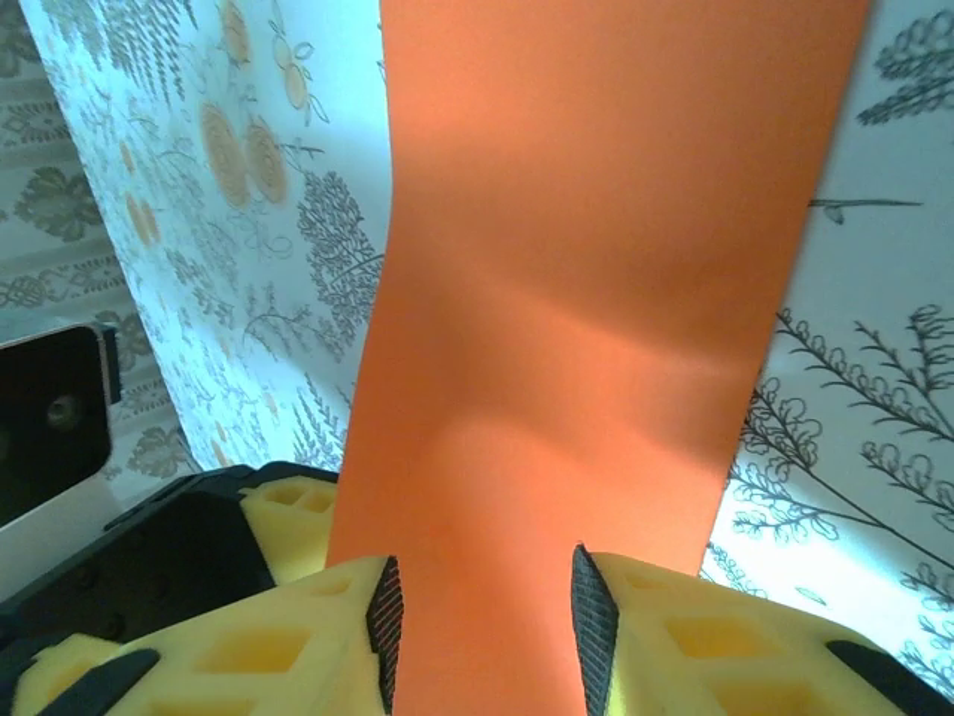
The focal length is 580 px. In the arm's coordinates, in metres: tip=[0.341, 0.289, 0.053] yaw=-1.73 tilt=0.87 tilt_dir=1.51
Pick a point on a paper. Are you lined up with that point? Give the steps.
Paper: at (596, 269)
Going straight down, the gripper lands at: (642, 468)
Error right in the picture ~ -0.014 m
Error up in the picture ~ 0.038 m
Picture right, in the arm's axes = (cos(yaw), sin(yaw)) = (cos(-1.73), sin(-1.73)) = (-0.159, -0.987)
Picture up, in the arm's axes = (-sin(yaw), cos(yaw)) = (0.987, -0.159)
Move = error right * picture right + error up * picture up = -0.014 * (-0.159, -0.987) + 0.038 * (0.987, -0.159) = (0.040, 0.008) m
Target = tip + move = (0.341, 0.289) + (0.040, 0.008) = (0.381, 0.297) m
Distance to move = sqrt(0.040**2 + 0.008**2) = 0.041 m
Lined up (within 0.02 m)? 0.041 >= 0.02, so no
